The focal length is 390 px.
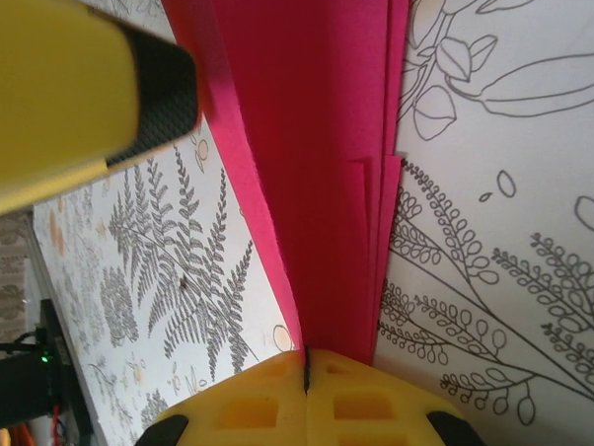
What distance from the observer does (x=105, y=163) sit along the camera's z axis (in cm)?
7.6

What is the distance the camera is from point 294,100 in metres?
0.081

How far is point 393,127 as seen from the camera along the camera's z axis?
0.249 feet

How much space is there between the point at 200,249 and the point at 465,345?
4.07 inches

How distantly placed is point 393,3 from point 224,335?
4.47 inches

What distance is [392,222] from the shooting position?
7.9 centimetres

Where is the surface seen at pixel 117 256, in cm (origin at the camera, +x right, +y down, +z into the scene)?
(-10.7, 2.0, 23.1)

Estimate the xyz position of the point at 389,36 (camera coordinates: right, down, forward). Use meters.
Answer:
(0.018, -0.036, 0.074)

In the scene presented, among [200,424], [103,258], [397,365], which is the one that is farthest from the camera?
[103,258]

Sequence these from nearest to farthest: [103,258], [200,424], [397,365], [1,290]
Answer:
[200,424] < [397,365] < [103,258] < [1,290]

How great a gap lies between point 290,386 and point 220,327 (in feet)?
0.238

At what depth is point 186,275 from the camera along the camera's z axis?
158 mm

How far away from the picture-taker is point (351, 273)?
83 millimetres

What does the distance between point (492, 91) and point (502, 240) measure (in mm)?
25

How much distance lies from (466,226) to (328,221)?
0.028m

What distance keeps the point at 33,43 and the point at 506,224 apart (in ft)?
0.228

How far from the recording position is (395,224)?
3.14 inches

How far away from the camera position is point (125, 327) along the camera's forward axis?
228mm

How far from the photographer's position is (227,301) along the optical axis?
0.134m

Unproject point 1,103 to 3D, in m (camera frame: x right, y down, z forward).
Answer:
(-0.031, -0.013, 0.041)

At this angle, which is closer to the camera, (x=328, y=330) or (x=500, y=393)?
(x=500, y=393)

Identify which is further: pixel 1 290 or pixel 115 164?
pixel 1 290

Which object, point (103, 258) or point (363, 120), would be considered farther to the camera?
point (103, 258)
